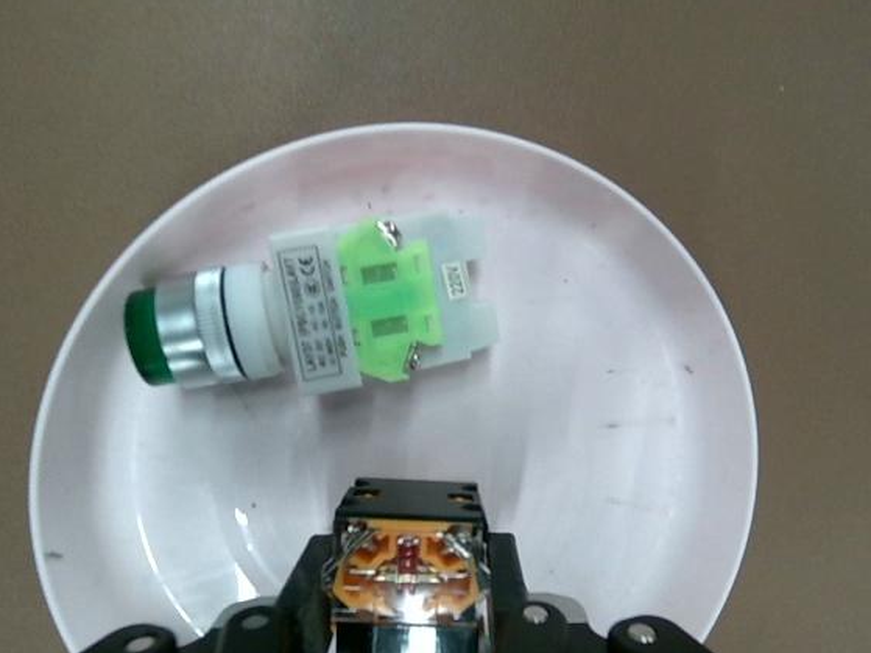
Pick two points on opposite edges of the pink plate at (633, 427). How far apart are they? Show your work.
Real size: about 17.6 cm
Opposite edges: (43, 390), (748, 378)
Size in pixels = sqrt((748 - 43)^2 + (390 - 378)^2) = 705 px
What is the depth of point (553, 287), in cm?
16.8
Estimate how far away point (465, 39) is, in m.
0.159
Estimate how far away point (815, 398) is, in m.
0.190
